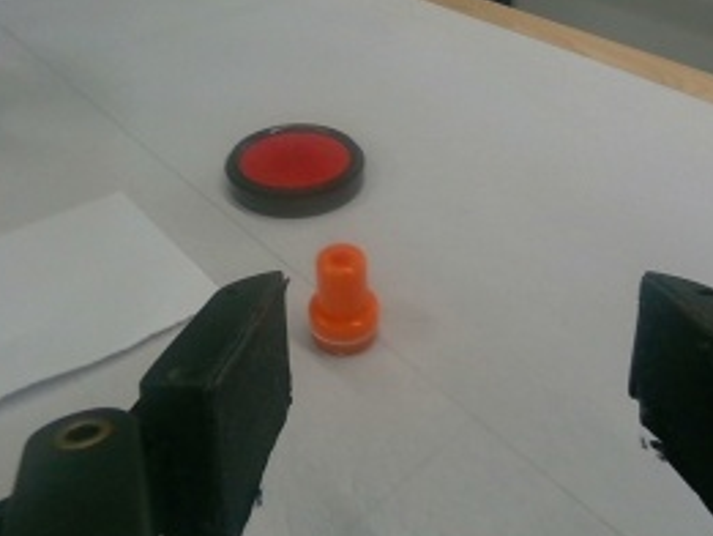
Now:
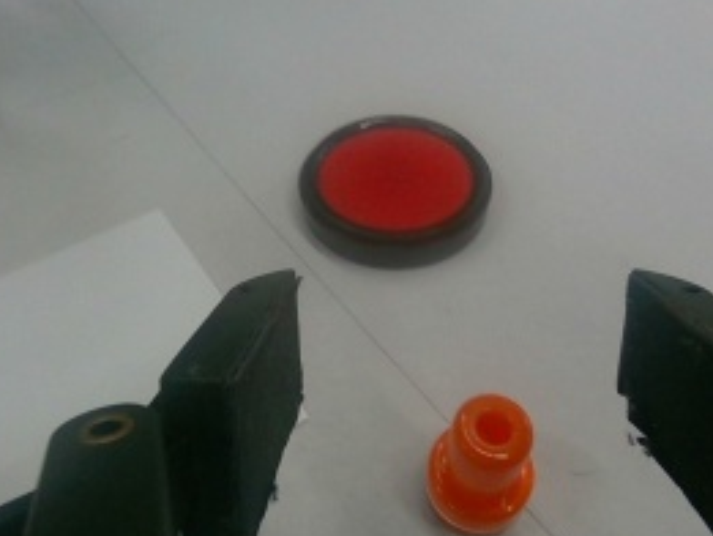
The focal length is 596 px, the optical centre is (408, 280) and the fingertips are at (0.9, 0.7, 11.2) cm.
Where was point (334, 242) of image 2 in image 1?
[255, 203]
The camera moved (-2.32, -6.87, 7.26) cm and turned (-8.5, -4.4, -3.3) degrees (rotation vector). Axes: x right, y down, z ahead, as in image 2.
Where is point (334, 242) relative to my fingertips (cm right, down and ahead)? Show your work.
In image 1: (255, 203)
Lens distortion: small
Without the rotation = (255, 203) rotated by (8.5, 4.4, 3.3) degrees = (306, 105)
Shift in y = 105 - 242 = -137 px
Pixels from centre = 105 - 280 = -175 px
Depth = (focal length * move down - pixels from centre * move ahead) / shift = (596 * (-6.87) - (-175) * 7.26) / (-137) = (-4094.52 - (-1270.5)) / (-137) = -2824.02 / (-137) = 20.6 cm
Right of the camera = (x - centre x) * depth / focal length = (334 - 408) * 20.6 / 596 = -2.6 cm
Down from the camera = (y - centre y) * depth / focal length = (242 - 280) * 20.6 / 596 = -1.3 cm
From the fingertips = (right, down, depth) - fingertips = (-2.6, -1.3, 20.6) - (0.9, 0.7, 11.2) = (-3.5, -2.0, 9.4) cm
Between the fingers? no
